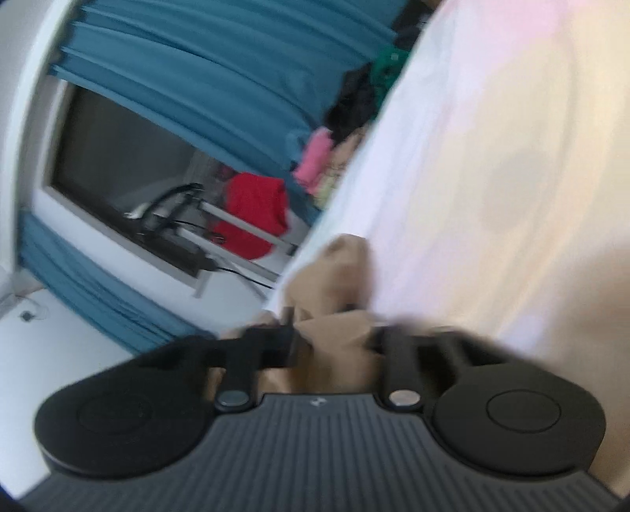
(1) For my depth test, please say which of the spot at pixel [252, 306] and the spot at pixel [424, 48] is the farther object.
Solution: the spot at pixel [252, 306]
(2) How far away does the spot at pixel [194, 258] sit from the point where this was shot, in centimetres? Don't use digits.
Solution: one hundred sixty centimetres
(3) Find the depth of the spot at pixel [238, 208]. (Unit: centimetres) Don't use digits.
Solution: one hundred five centimetres
(4) If I'm looking through this camera, how far away is the spot at pixel [503, 231], in centimetres? Don't use digits.
Solution: eight centimetres
(5) Report the depth value at the spot at pixel [476, 214]. (Unit: centimetres) Don't use digits.
Solution: ten centimetres
(6) Is the spot at pixel [536, 264] nearer than 5 centimetres to the camera or not? True or false?
Solution: false
